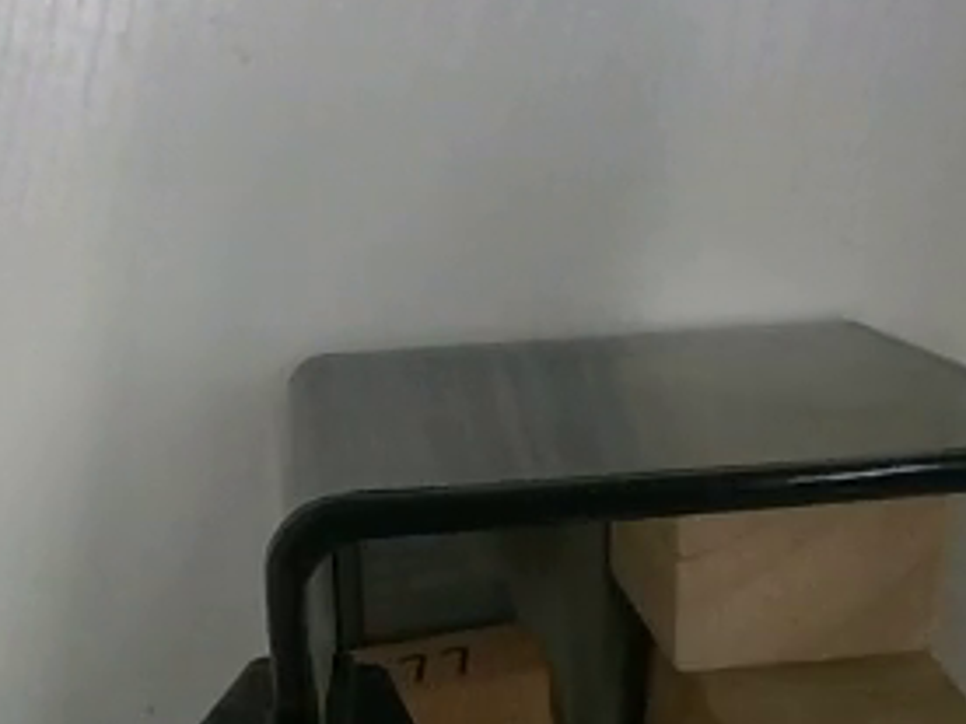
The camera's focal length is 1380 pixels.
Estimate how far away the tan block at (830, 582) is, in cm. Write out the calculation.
True span ~ 3.2 cm
Edge pixels: (631, 599), (938, 573)
Span in pixels = sqrt((938 - 631)**2 + (599 - 573)**2) = 308 px
Depth = focal length * true span / span in pixels = 1380 * 3.2 / 308 = 14.3 cm
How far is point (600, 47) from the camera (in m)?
0.15
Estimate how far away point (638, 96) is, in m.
0.16
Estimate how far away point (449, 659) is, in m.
0.15
